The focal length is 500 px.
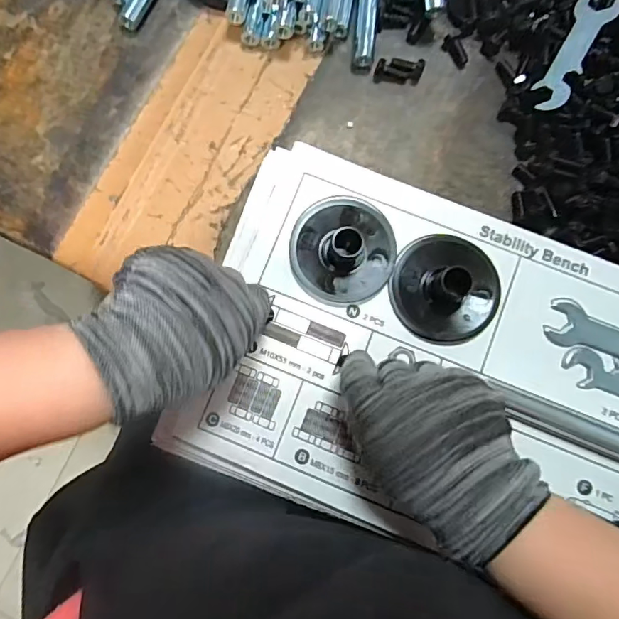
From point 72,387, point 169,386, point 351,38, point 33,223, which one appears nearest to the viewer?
point 72,387

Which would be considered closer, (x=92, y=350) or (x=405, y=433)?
(x=92, y=350)

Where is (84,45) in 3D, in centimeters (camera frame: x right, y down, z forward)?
(-18.1, -21.2, 38.5)

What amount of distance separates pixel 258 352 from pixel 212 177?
0.140 m

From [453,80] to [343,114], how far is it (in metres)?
0.091

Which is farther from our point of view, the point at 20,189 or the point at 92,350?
the point at 20,189

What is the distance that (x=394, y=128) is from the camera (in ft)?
1.278

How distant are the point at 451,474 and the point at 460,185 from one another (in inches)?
8.72

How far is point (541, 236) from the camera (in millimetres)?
372

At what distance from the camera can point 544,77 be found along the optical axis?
0.379m

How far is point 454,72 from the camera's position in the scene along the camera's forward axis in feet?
1.311

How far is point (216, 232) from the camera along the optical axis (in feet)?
1.201

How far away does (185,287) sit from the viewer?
0.254 m

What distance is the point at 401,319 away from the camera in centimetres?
35.0

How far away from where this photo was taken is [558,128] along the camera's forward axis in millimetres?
384

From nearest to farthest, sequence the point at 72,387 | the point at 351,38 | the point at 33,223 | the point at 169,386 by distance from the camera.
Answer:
1. the point at 72,387
2. the point at 169,386
3. the point at 33,223
4. the point at 351,38

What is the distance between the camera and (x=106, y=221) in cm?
36.1

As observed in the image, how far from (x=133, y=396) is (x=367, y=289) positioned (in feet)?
0.582

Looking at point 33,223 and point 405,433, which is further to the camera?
point 33,223

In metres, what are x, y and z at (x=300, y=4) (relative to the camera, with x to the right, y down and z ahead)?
(-0.008, -0.227, 0.372)

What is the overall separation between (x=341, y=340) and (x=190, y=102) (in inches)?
8.57

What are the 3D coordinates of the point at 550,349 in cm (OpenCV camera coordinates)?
(16.1, 2.7, 35.9)

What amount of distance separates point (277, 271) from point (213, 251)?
52mm
